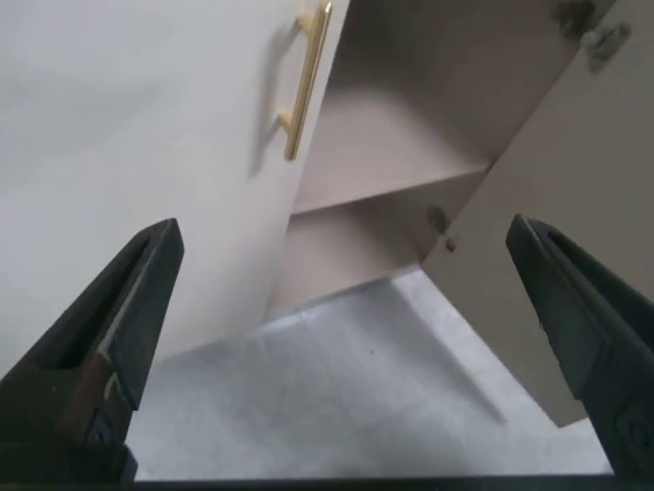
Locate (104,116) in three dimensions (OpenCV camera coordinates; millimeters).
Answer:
(-153, -88, 298)

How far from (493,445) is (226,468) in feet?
1.765

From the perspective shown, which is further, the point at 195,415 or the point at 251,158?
the point at 195,415

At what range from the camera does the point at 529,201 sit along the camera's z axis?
26.73 inches

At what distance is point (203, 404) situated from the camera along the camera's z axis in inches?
31.07

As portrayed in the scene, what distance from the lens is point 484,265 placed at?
0.792 metres

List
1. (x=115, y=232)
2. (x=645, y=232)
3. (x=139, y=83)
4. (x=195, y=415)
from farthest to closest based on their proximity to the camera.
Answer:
(x=195, y=415) > (x=645, y=232) > (x=115, y=232) > (x=139, y=83)

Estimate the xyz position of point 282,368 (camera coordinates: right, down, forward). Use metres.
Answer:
(-0.088, 0.243, 0.865)

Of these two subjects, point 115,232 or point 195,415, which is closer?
point 115,232

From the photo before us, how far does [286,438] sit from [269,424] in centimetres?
4.0

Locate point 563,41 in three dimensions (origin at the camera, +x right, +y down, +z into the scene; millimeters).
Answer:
(301, -260, 570)

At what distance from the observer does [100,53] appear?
263 millimetres

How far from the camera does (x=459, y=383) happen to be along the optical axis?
0.950 m

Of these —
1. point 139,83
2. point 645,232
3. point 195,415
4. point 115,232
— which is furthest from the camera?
point 195,415

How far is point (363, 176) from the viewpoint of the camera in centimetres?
64.4

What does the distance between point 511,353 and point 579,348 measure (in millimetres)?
799

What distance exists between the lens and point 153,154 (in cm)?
34.9

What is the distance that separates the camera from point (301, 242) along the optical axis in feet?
2.872

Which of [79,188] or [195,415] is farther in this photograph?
[195,415]

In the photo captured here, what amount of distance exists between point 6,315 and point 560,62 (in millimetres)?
700

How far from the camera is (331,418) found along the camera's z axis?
837 mm

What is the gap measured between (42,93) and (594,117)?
0.599 m

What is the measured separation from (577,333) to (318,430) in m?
0.795
